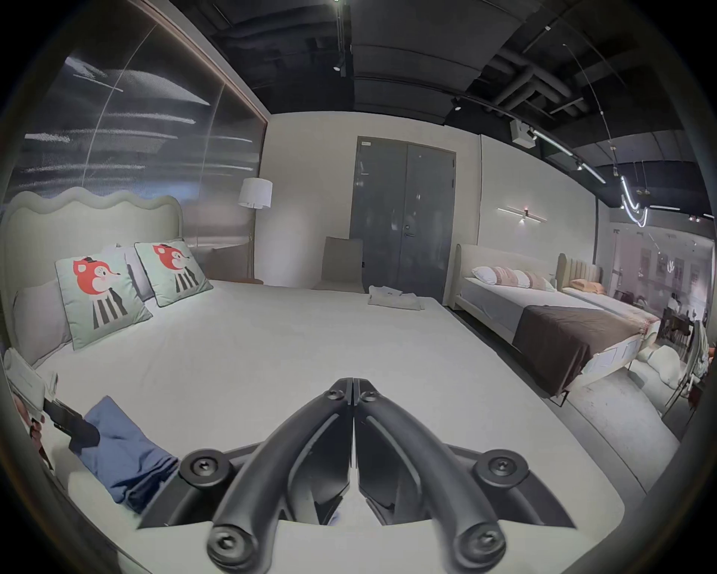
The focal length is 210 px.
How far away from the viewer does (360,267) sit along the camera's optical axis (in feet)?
6.591

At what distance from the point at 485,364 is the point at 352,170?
2.797 metres

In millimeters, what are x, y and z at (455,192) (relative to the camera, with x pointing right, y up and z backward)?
(1405, 1395, -2688)

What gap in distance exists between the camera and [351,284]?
77.22 inches

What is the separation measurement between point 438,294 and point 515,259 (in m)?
1.361

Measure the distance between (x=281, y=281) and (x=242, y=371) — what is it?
2564 millimetres

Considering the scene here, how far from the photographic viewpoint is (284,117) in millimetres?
2398

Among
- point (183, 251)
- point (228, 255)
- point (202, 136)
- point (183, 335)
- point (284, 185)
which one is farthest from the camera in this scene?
point (284, 185)

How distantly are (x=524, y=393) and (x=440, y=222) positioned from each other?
2758 mm

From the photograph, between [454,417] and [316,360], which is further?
[316,360]

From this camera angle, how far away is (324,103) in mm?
2355

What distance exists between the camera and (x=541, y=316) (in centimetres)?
120.1

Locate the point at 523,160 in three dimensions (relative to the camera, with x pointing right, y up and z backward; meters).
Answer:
(2.841, 2.205, -2.479)

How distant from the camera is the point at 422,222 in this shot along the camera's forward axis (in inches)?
109.99

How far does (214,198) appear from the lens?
176.9 cm

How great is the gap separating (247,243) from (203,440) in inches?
111.06

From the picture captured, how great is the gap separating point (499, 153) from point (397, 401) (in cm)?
387.0

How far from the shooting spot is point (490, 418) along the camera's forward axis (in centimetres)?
35.9

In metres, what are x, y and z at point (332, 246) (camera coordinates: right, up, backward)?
(-0.250, 0.400, -2.018)

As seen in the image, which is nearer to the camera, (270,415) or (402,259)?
(270,415)

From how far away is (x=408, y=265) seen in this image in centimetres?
293.3

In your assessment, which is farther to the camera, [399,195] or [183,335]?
[399,195]

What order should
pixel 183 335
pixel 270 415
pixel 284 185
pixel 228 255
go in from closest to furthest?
pixel 270 415
pixel 183 335
pixel 228 255
pixel 284 185
